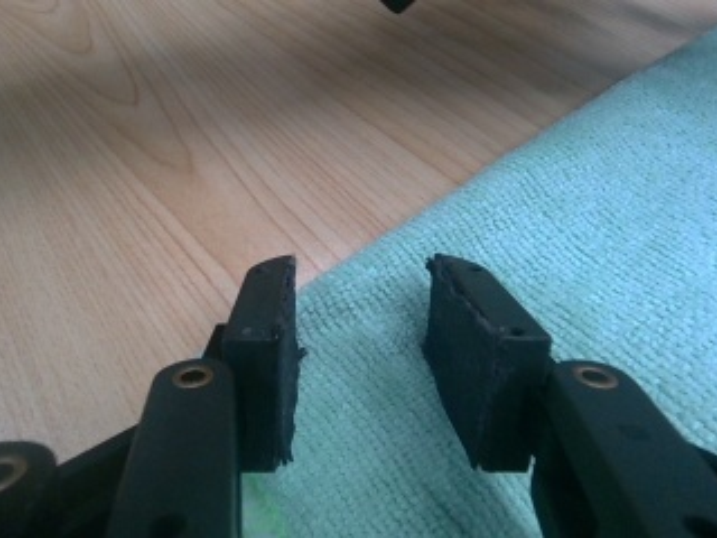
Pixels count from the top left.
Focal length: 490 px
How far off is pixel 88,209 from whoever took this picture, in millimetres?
About 134 millimeters.
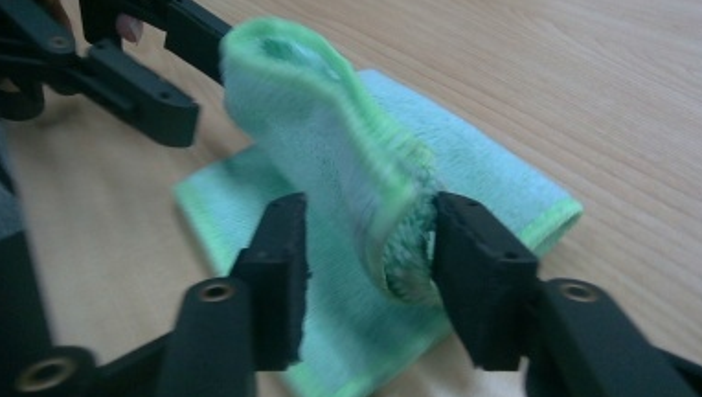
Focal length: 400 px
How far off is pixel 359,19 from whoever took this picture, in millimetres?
About 304 millimeters.
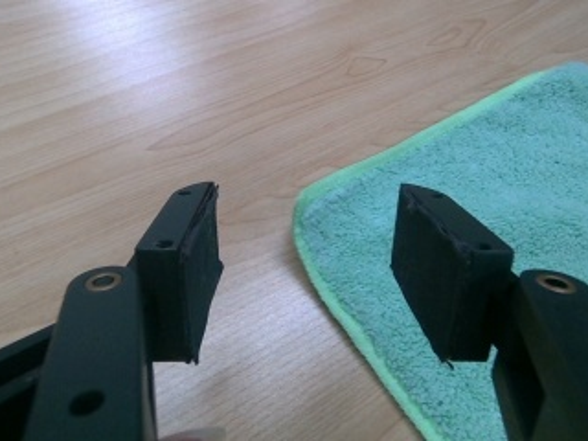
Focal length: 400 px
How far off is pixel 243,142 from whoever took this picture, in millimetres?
About 204 millimeters.
